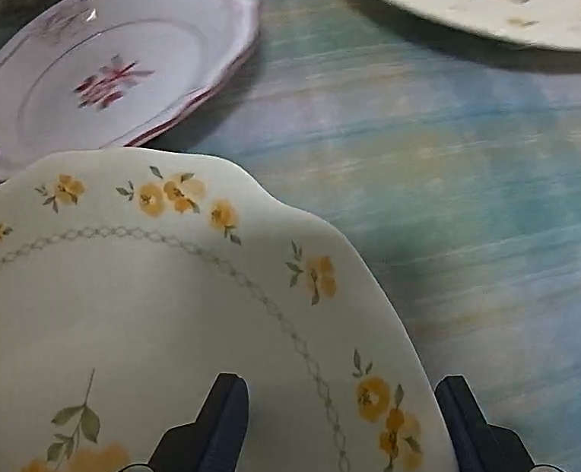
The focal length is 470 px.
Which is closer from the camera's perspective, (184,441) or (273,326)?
(184,441)

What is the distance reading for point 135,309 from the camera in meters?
0.141

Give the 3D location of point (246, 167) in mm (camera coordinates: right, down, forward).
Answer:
(-20, -30, 204)

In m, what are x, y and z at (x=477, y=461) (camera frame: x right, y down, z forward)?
(0.035, 0.043, 0.077)

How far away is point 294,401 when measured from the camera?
116mm

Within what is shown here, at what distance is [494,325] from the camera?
0.156m

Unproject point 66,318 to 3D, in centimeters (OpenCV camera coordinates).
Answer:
(-7.6, 2.6, 14.4)

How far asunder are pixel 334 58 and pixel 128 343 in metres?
0.176

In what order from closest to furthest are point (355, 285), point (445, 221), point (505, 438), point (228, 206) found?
point (505, 438), point (355, 285), point (228, 206), point (445, 221)

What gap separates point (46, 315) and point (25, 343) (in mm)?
13

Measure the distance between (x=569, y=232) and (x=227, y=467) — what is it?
0.160 m

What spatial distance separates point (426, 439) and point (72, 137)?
0.705ft

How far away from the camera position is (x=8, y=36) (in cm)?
31.1

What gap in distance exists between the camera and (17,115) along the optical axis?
0.761 feet

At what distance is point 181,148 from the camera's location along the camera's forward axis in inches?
8.43

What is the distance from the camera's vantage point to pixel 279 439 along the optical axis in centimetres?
11.3

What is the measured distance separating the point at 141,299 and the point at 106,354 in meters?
0.021

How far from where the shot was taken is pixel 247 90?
9.03 inches

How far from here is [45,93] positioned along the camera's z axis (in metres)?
0.243

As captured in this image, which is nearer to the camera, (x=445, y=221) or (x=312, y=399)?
(x=312, y=399)

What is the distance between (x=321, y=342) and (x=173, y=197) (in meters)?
0.064

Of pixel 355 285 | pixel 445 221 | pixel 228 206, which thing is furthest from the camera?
pixel 445 221

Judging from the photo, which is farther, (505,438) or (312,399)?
(312,399)
